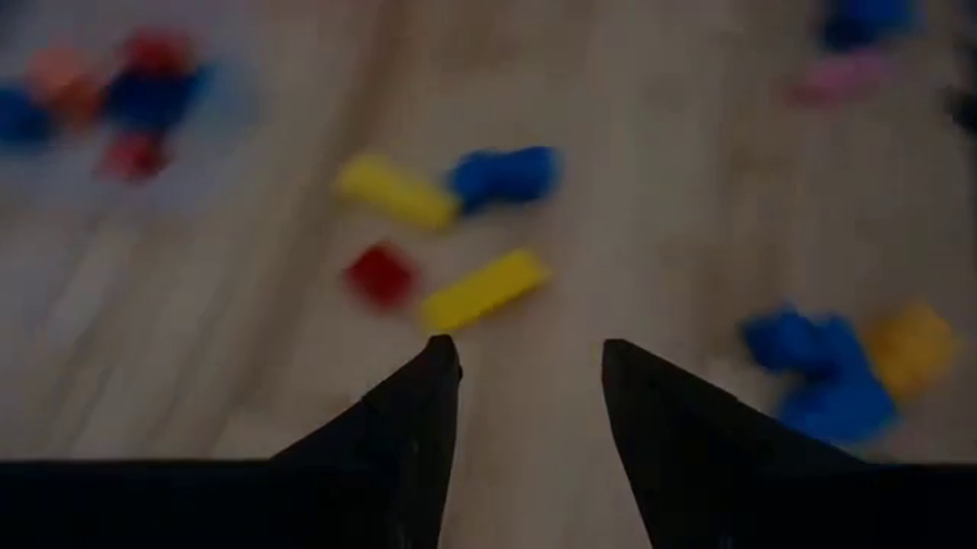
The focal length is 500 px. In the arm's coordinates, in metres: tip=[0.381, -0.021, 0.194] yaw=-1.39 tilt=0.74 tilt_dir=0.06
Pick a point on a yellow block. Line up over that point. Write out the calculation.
Yellow block: at (516, 273)
Spot straight below the gripper: (475, 435)
Gap right in the picture ≈ 0.023 m
Gap up in the picture ≈ 0.092 m
Picture right, in the arm's axes = (cos(yaw), sin(yaw)) = (cos(-1.39), sin(-1.39)) = (0.180, -0.984)
Picture up, in the arm's axes = (-sin(yaw), cos(yaw)) = (0.984, 0.180)
Move = gap right * picture right + gap up * picture up = 0.023 * (0.180, -0.984) + 0.092 * (0.984, 0.180) = (0.095, -0.006) m
Target = tip + move = (0.381, -0.021) + (0.095, -0.006) = (0.476, -0.027) m
Length of the move = sqrt(0.095^2 + (-0.006)^2) = 0.095 m
Already lined up (within 0.02 m)? 0.095 >= 0.02, so no
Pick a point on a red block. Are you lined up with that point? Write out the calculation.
Red block: at (382, 273)
Spot straight below the gripper: (475, 435)
Gap right in the picture ≈ -0.057 m
Gap up in the picture ≈ 0.087 m
Picture right, in the arm's axes = (cos(yaw), sin(yaw)) = (cos(-1.39), sin(-1.39)) = (0.180, -0.984)
Picture up, in the arm's axes = (-sin(yaw), cos(yaw)) = (0.984, 0.180)
Move = gap right * picture right + gap up * picture up = -0.057 * (0.180, -0.984) + 0.087 * (0.984, 0.180) = (0.075, 0.072) m
Target = tip + move = (0.381, -0.021) + (0.075, 0.072) = (0.456, 0.051) m
Length of the move = sqrt(0.075^2 + 0.072^2) = 0.104 m
Lined up (within 0.02 m)? 0.104 >= 0.02, so no
